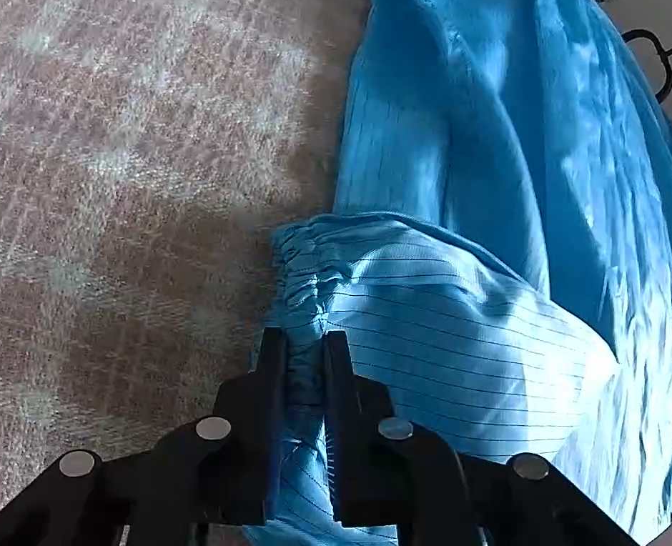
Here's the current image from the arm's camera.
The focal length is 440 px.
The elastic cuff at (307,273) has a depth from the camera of 129 mm.
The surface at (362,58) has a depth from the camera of 184 mm.
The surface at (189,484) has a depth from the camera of 63 mm.
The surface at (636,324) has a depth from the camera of 296 mm.
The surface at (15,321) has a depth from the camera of 105 mm.
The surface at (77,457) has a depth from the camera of 65 mm.
